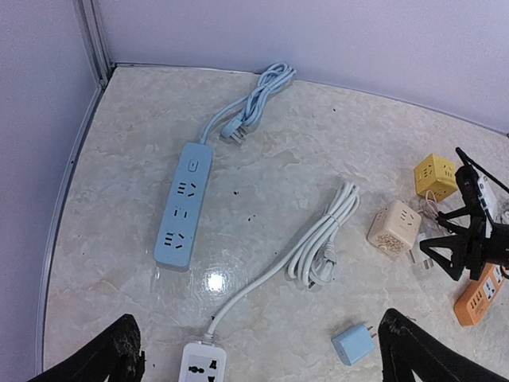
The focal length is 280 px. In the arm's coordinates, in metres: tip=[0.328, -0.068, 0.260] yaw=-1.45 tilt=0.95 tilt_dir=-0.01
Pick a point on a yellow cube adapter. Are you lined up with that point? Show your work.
Yellow cube adapter: at (435, 171)
Spot straight below the gripper: (223, 328)
Gap right in the image ~ 0.342 m
Gap up in the image ~ 0.214 m
Image right, in the arm's axes = (cos(yaw), sin(yaw)) = (cos(-1.45), sin(-1.45)) = (0.121, -0.993)
Image up, in the arm's axes = (-sin(yaw), cos(yaw)) = (0.993, 0.121)
Move = gap right * image right + gap up * image up = 0.342 * (0.121, -0.993) + 0.214 * (0.993, 0.121) = (0.254, -0.314) m
Goal = tip + move = (0.328, -0.068) + (0.254, -0.314) = (0.582, -0.382) m
Length of the move = sqrt(0.254**2 + (-0.314)**2) = 0.404 m
Lined up (within 0.02 m)? 0.404 >= 0.02, so no
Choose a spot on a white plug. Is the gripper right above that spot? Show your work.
White plug: at (203, 361)
Spot straight below the gripper: (223, 328)
Gap right in the image ~ -0.023 m
Gap up in the image ~ -0.040 m
Image right, in the arm's axes = (cos(yaw), sin(yaw)) = (cos(-1.45), sin(-1.45)) = (0.121, -0.993)
Image up, in the arm's axes = (-sin(yaw), cos(yaw)) = (0.993, 0.121)
Move = gap right * image right + gap up * image up = -0.023 * (0.121, -0.993) + (-0.040) * (0.993, 0.121) = (-0.043, 0.018) m
Goal = tip + move = (0.328, -0.068) + (-0.043, 0.018) = (0.285, -0.050) m
Length of the move = sqrt((-0.043)**2 + 0.018**2) = 0.047 m
Lined up (within 0.02 m)? 0.047 >= 0.02, so no
